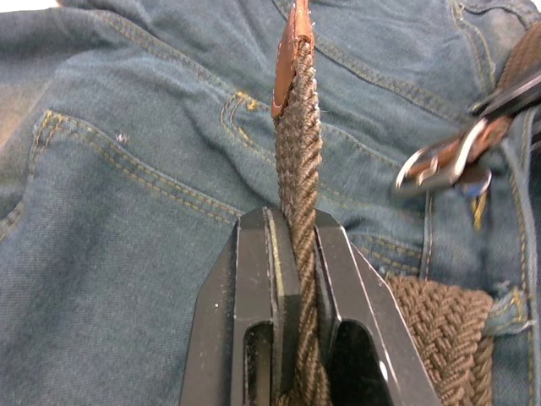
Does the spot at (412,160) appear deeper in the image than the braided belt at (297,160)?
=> yes
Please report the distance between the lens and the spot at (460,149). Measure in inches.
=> 6.0 inches
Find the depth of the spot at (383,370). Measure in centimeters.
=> 5.1 centimeters
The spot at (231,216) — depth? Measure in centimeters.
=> 17.2 centimeters
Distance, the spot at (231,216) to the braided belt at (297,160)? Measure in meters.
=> 0.101 meters
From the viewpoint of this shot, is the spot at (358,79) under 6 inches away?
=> no
